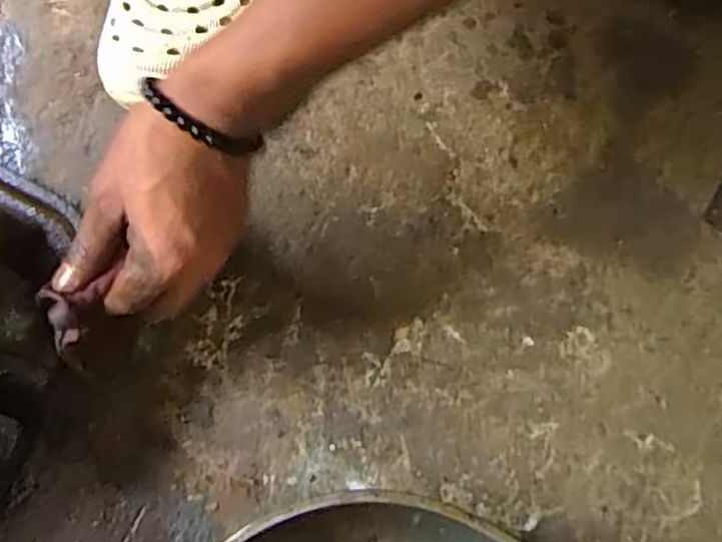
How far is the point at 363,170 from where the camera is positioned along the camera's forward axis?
48.3 cm

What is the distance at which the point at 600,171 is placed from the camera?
1.685 feet

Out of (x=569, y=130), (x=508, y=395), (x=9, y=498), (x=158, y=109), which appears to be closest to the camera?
(x=158, y=109)

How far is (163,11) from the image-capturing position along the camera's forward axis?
0.433m

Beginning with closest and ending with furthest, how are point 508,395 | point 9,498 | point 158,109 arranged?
point 158,109, point 9,498, point 508,395

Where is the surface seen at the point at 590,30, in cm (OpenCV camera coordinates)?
(16.6, -18.0, 53.1)

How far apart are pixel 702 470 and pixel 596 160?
21.2 centimetres

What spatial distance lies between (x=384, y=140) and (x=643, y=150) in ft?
0.619

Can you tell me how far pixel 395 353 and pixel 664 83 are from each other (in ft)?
0.958

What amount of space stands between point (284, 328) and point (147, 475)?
12.5 cm

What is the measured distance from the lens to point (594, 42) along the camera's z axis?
1.740 ft

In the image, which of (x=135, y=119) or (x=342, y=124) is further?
(x=342, y=124)

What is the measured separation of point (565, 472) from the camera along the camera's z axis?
460mm

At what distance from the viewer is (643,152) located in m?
0.525

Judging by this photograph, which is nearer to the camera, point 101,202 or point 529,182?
point 101,202

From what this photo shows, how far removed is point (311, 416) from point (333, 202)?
0.143 m

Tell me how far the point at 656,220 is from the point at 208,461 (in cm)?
34.4

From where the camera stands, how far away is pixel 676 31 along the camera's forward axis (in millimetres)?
552

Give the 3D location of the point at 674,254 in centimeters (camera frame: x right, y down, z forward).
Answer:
(20.8, -1.3, 50.3)

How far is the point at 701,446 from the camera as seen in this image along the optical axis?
476 millimetres

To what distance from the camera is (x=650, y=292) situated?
0.494m

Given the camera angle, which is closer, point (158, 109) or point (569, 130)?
point (158, 109)

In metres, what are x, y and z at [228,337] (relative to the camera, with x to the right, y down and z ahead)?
(-0.088, 0.042, 0.443)
